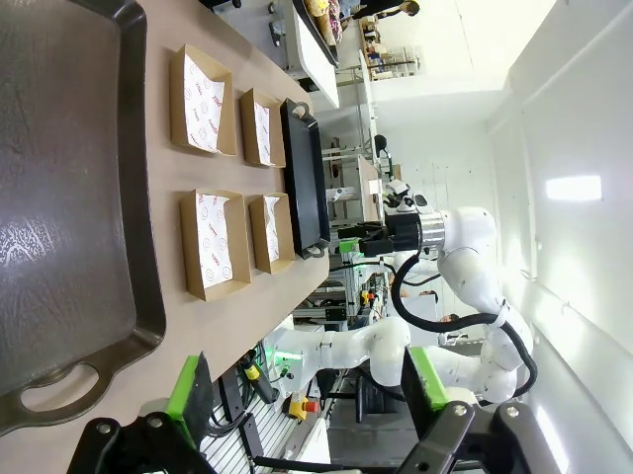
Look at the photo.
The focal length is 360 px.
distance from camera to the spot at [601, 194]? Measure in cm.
216.4 cm
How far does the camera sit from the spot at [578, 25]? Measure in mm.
1966 mm
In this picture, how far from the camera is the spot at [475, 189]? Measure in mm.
4373 mm
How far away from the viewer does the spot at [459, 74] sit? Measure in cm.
387.6 cm
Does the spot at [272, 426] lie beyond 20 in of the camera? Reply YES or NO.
YES
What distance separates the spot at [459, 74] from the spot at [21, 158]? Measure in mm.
4643 mm
